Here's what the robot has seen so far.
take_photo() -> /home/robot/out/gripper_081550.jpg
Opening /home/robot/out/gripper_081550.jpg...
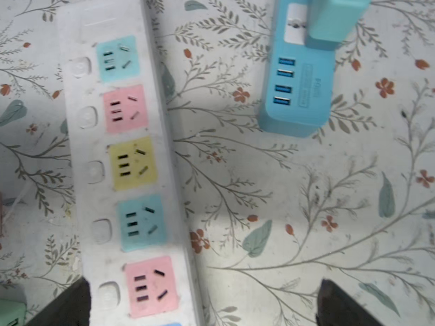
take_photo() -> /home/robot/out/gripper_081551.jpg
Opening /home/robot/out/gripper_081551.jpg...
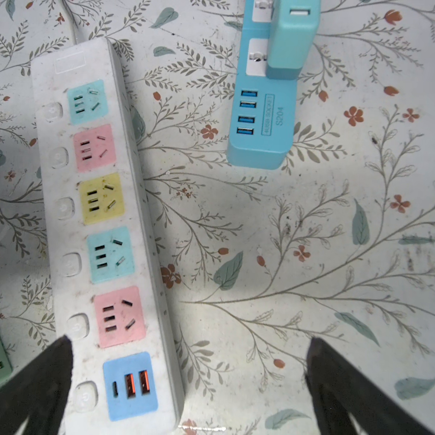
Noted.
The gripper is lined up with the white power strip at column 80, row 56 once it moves 0.10 m left and 0.11 m up.
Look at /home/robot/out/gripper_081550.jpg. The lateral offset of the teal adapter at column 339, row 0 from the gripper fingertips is 0.08 m right.
